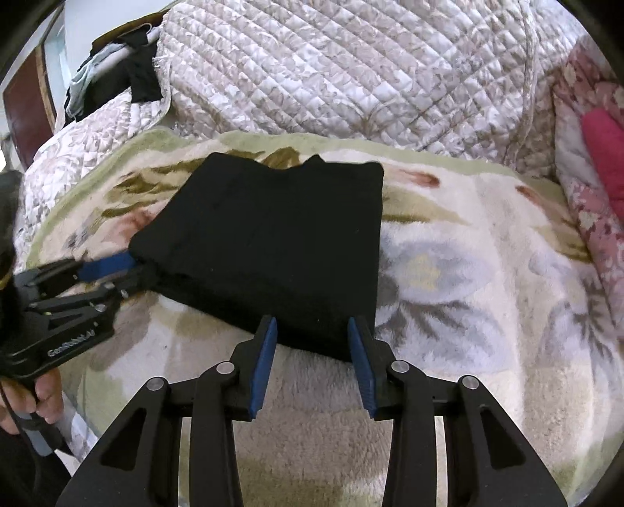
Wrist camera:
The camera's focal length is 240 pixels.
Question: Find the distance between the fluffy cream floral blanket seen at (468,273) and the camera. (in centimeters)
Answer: 16.9

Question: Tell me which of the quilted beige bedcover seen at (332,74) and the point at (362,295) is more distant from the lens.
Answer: quilted beige bedcover seen at (332,74)

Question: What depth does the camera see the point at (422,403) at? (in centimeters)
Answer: 5.8

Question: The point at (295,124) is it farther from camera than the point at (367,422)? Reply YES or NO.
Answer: YES.

